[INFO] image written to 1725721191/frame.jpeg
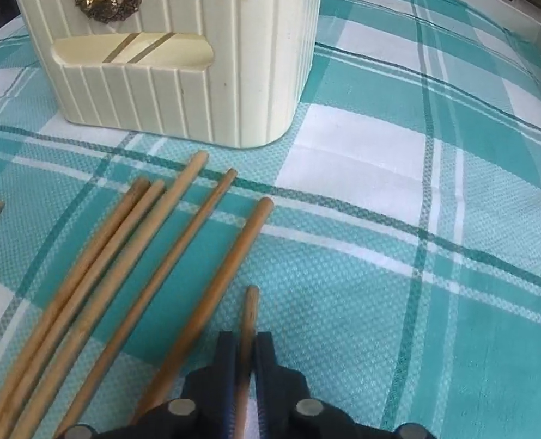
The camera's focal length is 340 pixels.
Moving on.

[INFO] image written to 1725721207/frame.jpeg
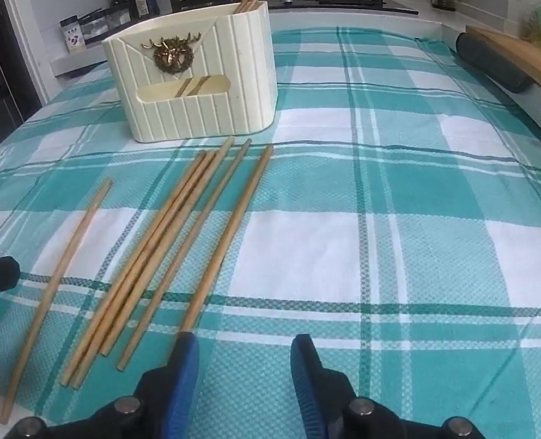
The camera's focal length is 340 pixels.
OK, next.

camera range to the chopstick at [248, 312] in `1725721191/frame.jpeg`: 0.13 meters
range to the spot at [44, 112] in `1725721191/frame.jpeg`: 0.20 meters
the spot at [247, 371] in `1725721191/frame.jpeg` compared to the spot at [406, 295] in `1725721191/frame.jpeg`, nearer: the spot at [247, 371] in `1725721191/frame.jpeg`
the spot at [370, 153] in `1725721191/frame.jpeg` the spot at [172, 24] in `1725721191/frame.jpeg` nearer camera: the spot at [172, 24] in `1725721191/frame.jpeg`
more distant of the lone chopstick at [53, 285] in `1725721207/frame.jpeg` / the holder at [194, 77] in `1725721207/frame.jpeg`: the holder
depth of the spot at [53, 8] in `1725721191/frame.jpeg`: 0.11 meters
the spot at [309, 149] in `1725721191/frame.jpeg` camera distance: 0.18 meters
